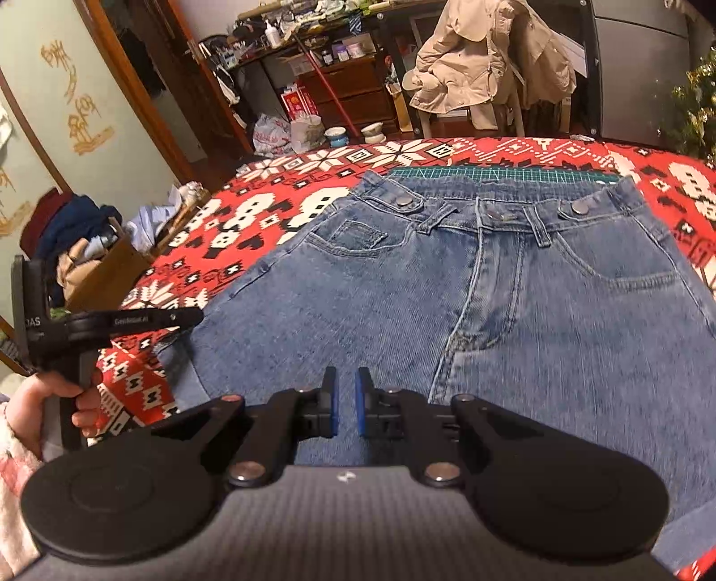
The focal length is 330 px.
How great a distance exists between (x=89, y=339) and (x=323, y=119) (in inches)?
77.52

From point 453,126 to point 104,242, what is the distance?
1813 millimetres

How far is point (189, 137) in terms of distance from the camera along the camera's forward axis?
8.747 feet

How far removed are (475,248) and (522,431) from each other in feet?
0.69

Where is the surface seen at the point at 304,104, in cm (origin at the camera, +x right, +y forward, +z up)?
(-25.5, 183.0, 118.8)

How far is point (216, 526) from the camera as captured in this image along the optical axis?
0.04 metres

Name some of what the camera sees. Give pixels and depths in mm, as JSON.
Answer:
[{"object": "jeans", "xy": [515, 304], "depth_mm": 200}, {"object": "green cutting mat", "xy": [501, 173], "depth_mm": 332}]

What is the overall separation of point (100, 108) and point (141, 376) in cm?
176.5

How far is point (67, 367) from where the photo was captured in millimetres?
193

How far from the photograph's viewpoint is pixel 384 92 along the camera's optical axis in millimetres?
1538

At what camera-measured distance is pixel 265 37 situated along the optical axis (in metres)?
1.54

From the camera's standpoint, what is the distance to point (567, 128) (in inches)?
46.83

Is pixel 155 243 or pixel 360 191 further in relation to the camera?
pixel 155 243

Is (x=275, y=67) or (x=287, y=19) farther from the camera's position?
(x=275, y=67)

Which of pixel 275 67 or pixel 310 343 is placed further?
pixel 275 67

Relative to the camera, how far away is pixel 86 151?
119.0cm

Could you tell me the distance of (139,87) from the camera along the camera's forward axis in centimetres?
131.9

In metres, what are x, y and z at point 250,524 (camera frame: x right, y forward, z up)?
(-0.015, 0.041, -0.036)
